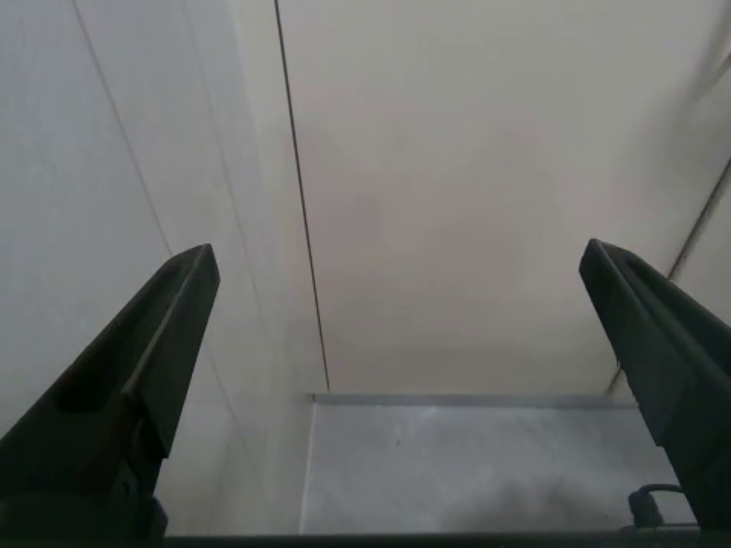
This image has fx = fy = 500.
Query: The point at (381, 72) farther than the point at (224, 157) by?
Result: about 5.8cm
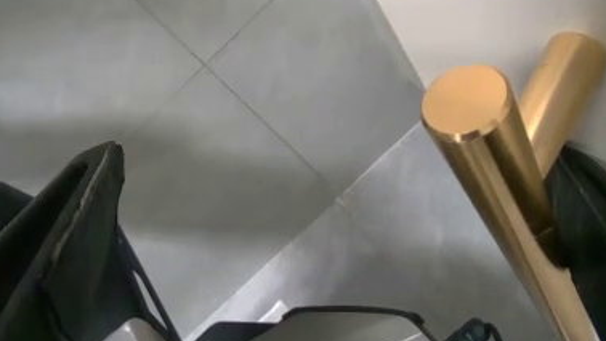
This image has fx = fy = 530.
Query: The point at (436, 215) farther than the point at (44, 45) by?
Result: about 26.0cm
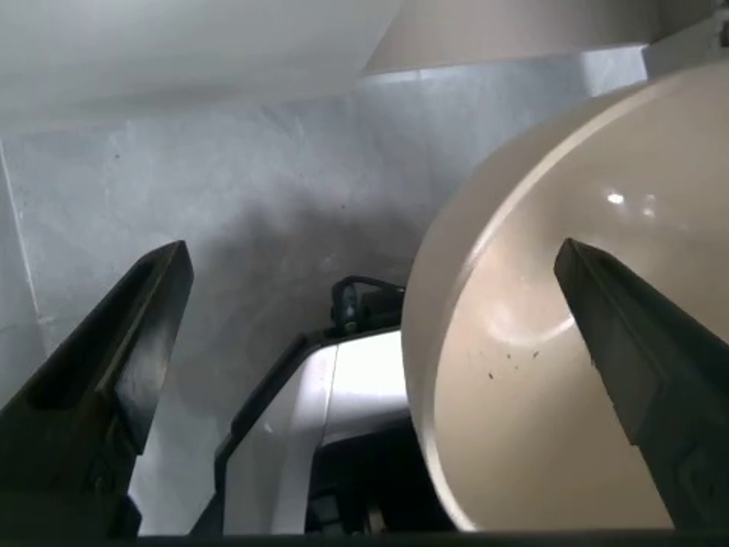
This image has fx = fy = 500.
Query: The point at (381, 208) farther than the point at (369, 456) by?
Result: about 20.6cm
